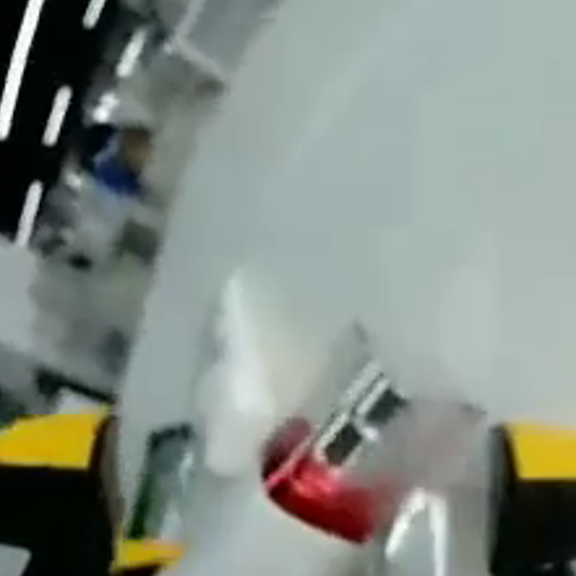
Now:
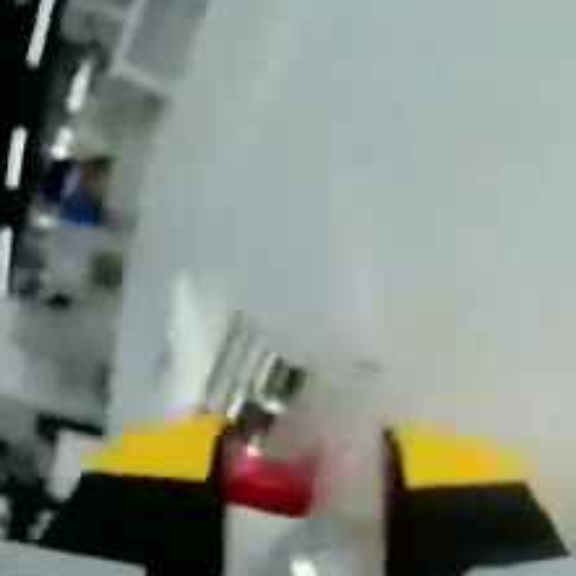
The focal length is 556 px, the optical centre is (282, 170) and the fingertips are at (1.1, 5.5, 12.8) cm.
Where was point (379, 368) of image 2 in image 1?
[434, 366]
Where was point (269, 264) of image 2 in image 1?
[317, 260]
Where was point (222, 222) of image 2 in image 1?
[273, 214]
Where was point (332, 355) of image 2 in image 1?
[388, 349]
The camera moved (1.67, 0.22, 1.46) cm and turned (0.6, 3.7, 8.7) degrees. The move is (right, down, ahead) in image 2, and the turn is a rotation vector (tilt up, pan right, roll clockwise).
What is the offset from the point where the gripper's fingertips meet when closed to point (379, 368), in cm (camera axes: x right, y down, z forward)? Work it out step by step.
Match in image 1: (434, 366)
Lens distortion: too large to triangulate
Estimated depth: about 13.9 cm
Right of the camera: about 2.6 cm
Down from the camera: about 5.3 cm
From the fingertips = (right, down, depth) - fingertips = (2.6, 5.3, 13.9) - (1.1, 5.5, 12.8) = (1.5, -0.2, 1.1) cm
Between the fingers? maybe
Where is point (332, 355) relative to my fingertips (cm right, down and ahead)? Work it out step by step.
Match in image 1: (388, 349)
Lens distortion: too large to triangulate
Estimated depth: about 16.5 cm
Right of the camera: about 1.5 cm
Down from the camera: about 5.8 cm
From the fingertips = (right, down, depth) - fingertips = (1.5, 5.8, 16.5) - (1.1, 5.5, 12.8) = (0.4, 0.3, 3.7) cm
Between the fingers? no
